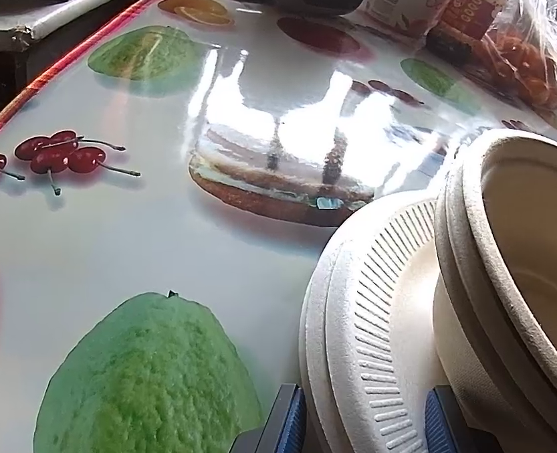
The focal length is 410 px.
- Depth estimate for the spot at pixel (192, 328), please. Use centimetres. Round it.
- 14 centimetres
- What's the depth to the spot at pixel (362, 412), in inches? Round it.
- 4 inches
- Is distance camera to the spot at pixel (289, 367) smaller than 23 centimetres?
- Yes
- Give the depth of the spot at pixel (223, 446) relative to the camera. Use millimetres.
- 110 millimetres
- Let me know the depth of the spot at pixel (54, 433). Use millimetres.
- 100 millimetres
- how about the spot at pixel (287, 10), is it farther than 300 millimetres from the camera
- Yes
